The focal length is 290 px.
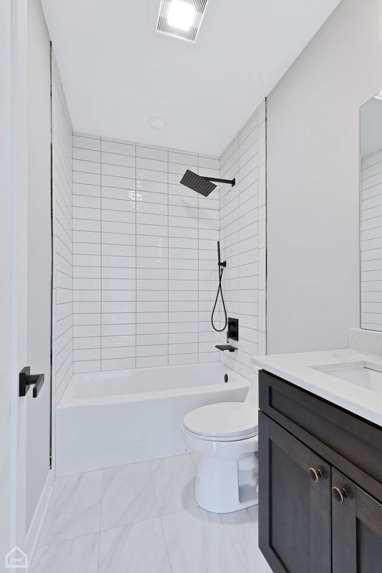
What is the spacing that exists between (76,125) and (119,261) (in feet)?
4.09

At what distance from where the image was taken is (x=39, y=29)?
1434 mm

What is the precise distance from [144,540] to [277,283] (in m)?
1.59

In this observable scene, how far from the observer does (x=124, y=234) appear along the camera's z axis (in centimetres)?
277

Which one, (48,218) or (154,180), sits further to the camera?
(154,180)

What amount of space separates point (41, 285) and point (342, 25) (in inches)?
79.0

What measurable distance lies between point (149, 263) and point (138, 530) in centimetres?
203

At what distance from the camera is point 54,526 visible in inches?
56.1

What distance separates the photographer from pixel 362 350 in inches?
50.3

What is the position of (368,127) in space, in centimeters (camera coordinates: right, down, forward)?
(80, -72, 129)

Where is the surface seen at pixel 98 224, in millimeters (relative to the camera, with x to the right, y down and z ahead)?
(-876, -583, 2693)

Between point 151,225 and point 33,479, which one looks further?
point 151,225

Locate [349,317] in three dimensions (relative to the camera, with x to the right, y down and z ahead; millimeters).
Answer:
(772, 153, 1391)

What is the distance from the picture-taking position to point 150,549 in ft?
4.24

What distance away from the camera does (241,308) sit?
2512 millimetres

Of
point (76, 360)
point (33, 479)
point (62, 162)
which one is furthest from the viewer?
point (76, 360)

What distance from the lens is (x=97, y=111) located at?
230 cm

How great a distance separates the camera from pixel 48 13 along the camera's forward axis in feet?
4.91

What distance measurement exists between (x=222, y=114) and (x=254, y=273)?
1.31m

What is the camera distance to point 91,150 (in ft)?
8.78

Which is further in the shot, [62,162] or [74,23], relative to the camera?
[62,162]

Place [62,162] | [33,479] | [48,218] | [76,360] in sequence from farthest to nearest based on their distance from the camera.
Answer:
[76,360] > [62,162] > [48,218] > [33,479]

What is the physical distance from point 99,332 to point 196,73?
2.18 m
